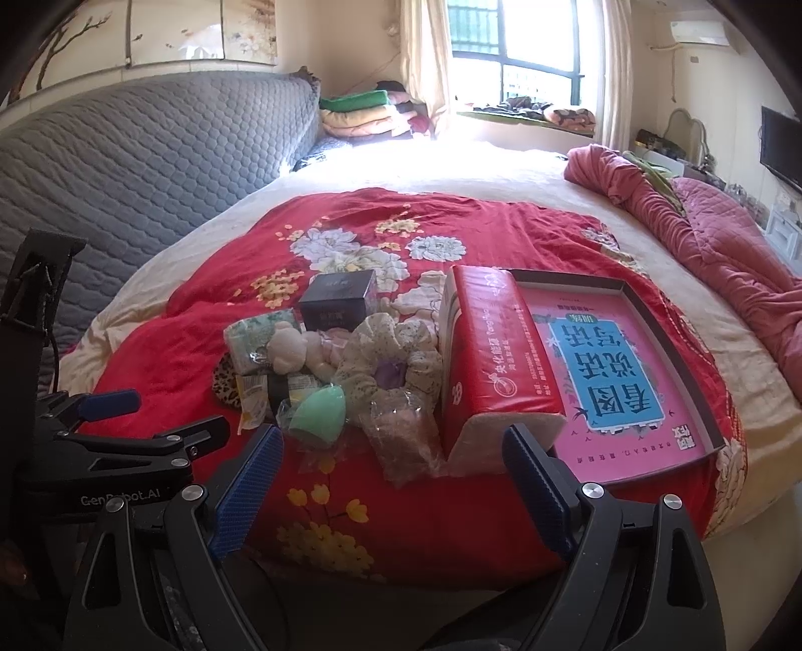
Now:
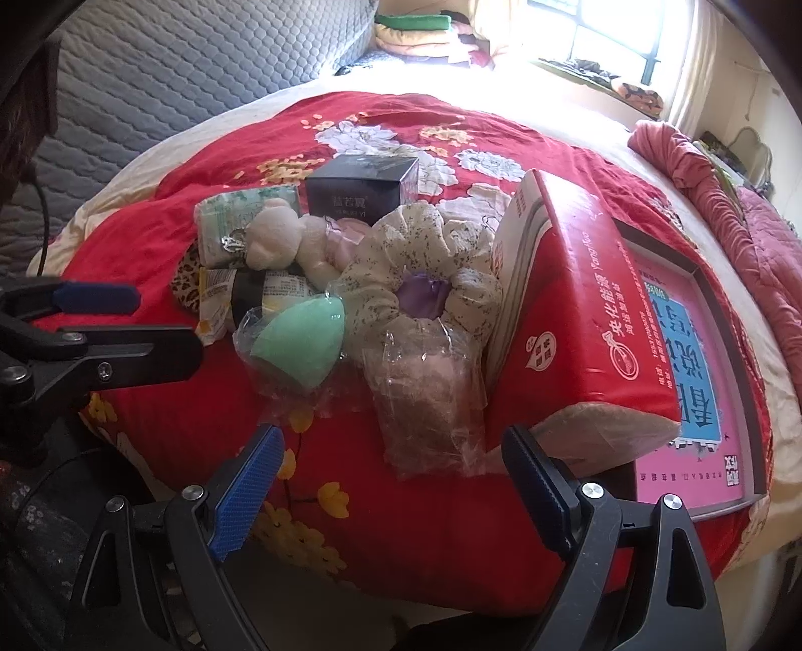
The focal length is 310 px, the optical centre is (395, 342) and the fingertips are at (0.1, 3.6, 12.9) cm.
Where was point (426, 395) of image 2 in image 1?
[399, 432]
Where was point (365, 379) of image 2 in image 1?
[363, 432]
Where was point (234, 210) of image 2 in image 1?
[254, 332]
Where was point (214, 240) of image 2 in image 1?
[244, 355]
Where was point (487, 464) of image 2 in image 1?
[447, 469]
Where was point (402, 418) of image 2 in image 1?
[388, 448]
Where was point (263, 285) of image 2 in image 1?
[287, 384]
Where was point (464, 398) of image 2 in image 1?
[422, 430]
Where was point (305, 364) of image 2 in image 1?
[325, 428]
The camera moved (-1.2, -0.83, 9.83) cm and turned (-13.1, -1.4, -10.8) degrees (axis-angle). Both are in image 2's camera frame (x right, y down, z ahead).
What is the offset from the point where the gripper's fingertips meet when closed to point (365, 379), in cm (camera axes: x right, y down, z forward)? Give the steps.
In image 1: (363, 432)
Lens distortion: too large to triangulate
Depth ≈ 16.7 cm
Right of the camera = (x - centre x) · depth / focal length = (365 - 395) · 16.7 / 310 = -1.6 cm
Down from the camera = (y - centre y) · depth / focal length = (379 - 342) · 16.7 / 310 = 2.0 cm
Offset = (right, down, depth) - fingertips = (-1.6, 2.0, 16.7) - (0.1, 3.6, 12.9) = (-1.7, -1.6, 3.8) cm
Would closing now pinch that exact spot? no
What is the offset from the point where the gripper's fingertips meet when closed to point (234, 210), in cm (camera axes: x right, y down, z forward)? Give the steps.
In image 1: (254, 332)
Lens distortion: too large to triangulate
Depth ≈ 17.9 cm
Right of the camera ≈ -11.1 cm
Down from the camera ≈ -9.2 cm
Offset = (right, down, depth) - fingertips = (-11.1, -9.2, 17.9) - (0.1, 3.6, 12.9) = (-11.2, -12.8, 5.0) cm
Would closing now pinch that exact spot? no
